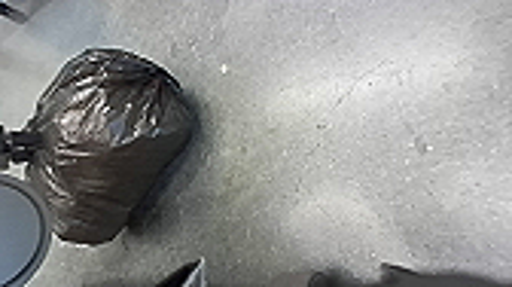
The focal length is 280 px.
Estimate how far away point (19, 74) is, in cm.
115.9
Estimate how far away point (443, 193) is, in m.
0.316
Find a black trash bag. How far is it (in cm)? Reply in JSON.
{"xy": [111, 120], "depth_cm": 41.6}
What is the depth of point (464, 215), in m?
0.303
